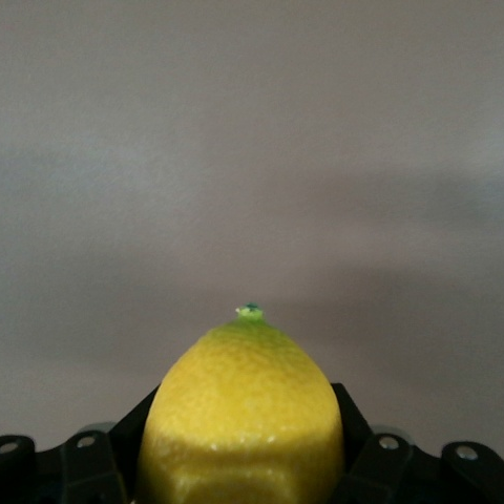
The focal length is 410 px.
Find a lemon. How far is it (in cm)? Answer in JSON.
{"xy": [243, 429], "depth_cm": 10.6}
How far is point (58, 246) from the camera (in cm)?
28.2
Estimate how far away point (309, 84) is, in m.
0.261
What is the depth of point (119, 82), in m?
0.262
